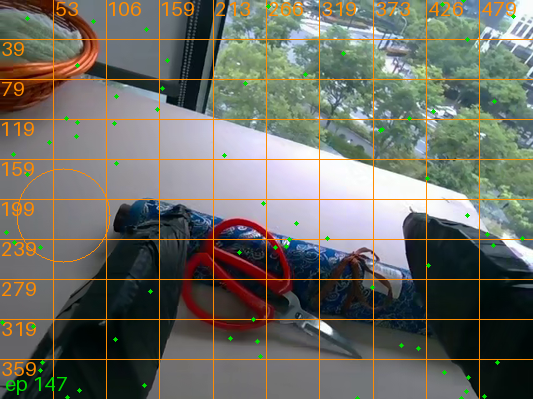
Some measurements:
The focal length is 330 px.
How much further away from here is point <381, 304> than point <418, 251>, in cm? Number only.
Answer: 17.9
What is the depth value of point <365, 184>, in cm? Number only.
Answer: 49.3
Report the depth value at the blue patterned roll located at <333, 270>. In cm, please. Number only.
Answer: 27.0
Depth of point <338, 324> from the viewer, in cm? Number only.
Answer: 27.4
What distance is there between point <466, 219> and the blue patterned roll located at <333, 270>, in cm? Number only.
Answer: 34.5
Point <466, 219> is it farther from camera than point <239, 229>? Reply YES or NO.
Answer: YES
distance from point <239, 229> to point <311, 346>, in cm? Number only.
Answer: 10.7
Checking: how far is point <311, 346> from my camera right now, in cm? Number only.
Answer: 25.4
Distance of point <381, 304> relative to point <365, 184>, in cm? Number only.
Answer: 25.4
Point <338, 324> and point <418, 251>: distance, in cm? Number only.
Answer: 20.4
